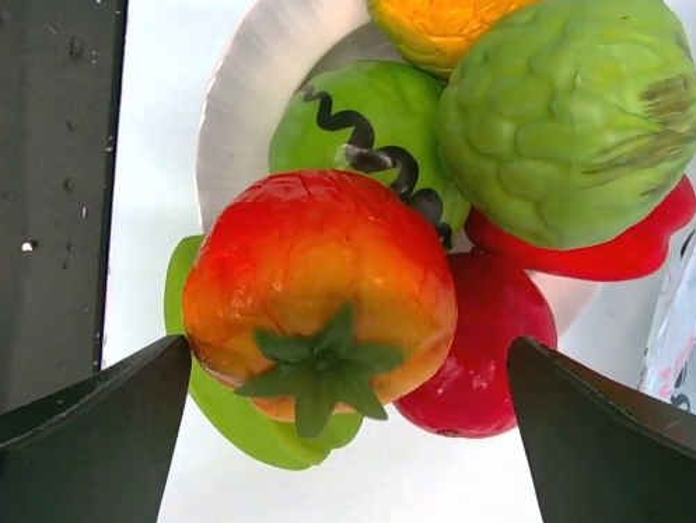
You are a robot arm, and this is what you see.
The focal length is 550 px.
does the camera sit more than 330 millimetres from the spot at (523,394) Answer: No.
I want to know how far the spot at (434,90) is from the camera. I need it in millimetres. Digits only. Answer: 198
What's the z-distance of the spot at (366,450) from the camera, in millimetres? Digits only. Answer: 309
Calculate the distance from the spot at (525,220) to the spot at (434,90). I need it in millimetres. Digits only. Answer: 70
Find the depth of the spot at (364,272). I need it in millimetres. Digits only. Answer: 126
